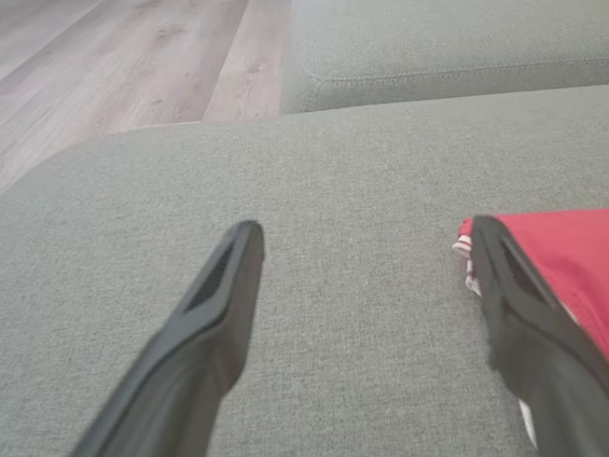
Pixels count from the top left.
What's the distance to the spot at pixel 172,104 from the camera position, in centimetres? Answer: Roughly 147.3 cm.
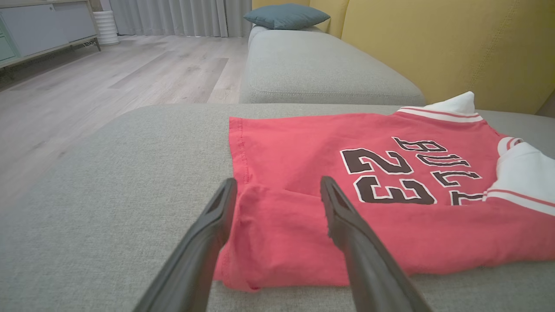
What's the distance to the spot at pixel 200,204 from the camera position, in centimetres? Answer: Roughly 20.6 cm.
